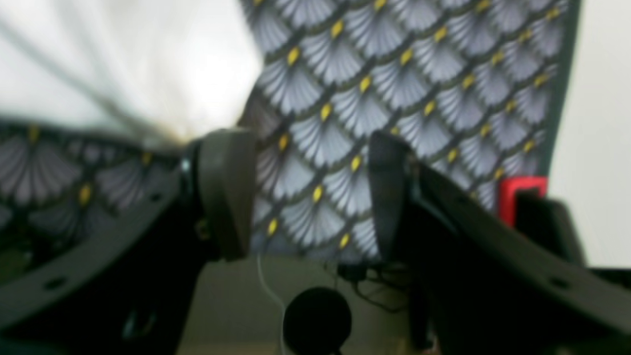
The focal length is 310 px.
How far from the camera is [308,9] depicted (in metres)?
0.15

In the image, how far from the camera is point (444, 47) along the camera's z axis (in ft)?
0.56

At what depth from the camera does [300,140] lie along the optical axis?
0.499 ft

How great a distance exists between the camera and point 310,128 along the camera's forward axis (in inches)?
6.03

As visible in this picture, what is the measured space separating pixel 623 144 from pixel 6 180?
0.36 m

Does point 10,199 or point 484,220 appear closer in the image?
point 484,220

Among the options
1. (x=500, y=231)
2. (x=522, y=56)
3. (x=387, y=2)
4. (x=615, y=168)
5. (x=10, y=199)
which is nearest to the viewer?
(x=500, y=231)

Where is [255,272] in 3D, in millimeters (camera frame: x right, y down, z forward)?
(-165, 260, 858)

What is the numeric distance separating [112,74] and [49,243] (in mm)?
72

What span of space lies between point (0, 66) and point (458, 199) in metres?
0.16

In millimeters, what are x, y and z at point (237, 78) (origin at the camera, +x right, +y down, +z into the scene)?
(-35, -45, 141)

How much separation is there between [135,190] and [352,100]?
0.11 m

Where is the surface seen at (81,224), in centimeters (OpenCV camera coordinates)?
(-9.6, 1.9, 12.6)

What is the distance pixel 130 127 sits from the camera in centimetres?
12.9

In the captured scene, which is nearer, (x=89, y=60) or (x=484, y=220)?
(x=484, y=220)

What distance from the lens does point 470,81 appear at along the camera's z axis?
0.18 metres

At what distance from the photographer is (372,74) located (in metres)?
0.16

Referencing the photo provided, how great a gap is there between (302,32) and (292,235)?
9.7 centimetres

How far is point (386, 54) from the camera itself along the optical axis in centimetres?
16.2

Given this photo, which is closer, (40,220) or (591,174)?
(40,220)

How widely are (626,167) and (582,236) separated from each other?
66 millimetres

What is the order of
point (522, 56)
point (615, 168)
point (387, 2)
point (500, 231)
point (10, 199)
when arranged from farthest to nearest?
1. point (615, 168)
2. point (522, 56)
3. point (387, 2)
4. point (10, 199)
5. point (500, 231)

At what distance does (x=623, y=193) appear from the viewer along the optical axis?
0.769 ft
